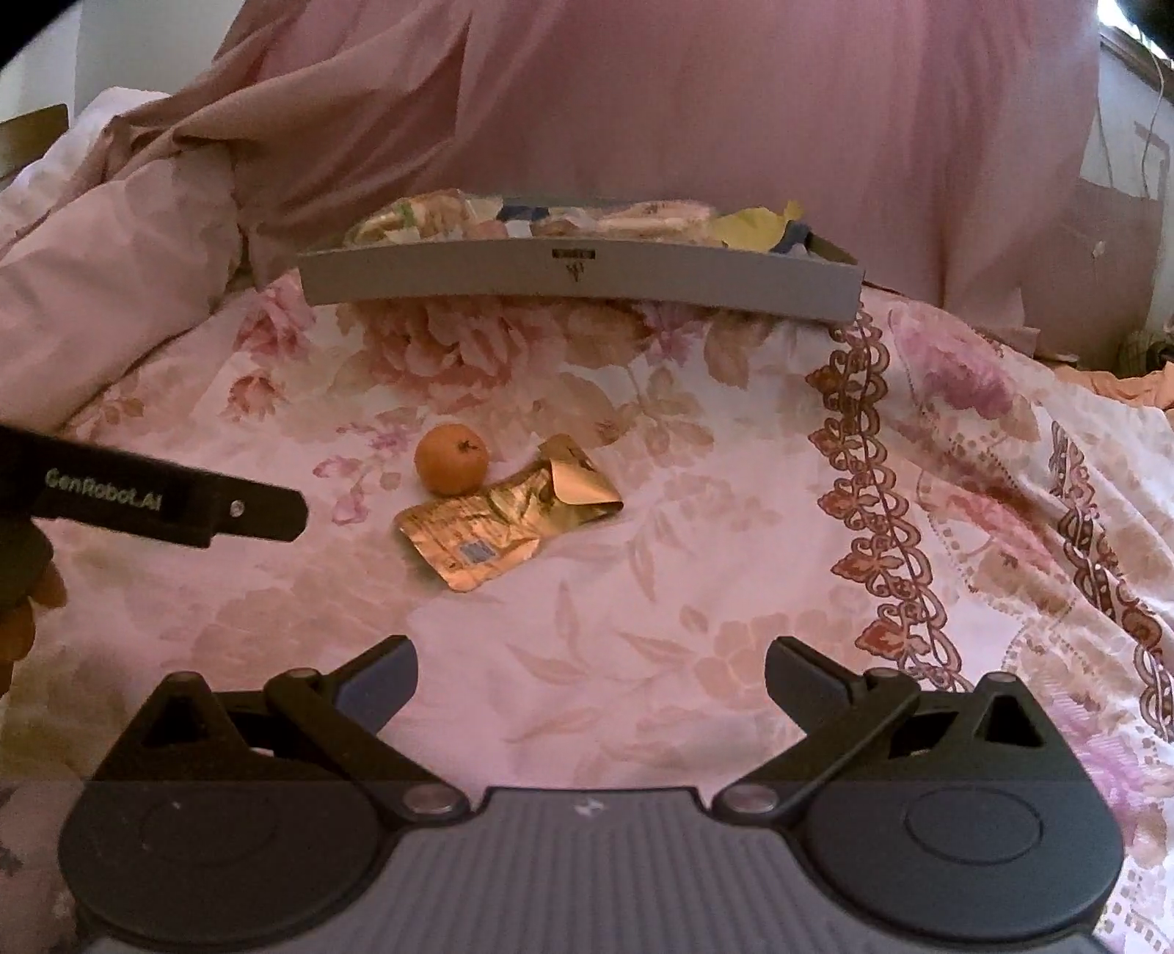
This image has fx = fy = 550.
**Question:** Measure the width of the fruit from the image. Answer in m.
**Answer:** Looks like 0.037 m.

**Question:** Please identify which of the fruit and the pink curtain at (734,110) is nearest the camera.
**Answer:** the fruit

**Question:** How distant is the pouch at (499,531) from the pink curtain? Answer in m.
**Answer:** I'd say 0.494 m.

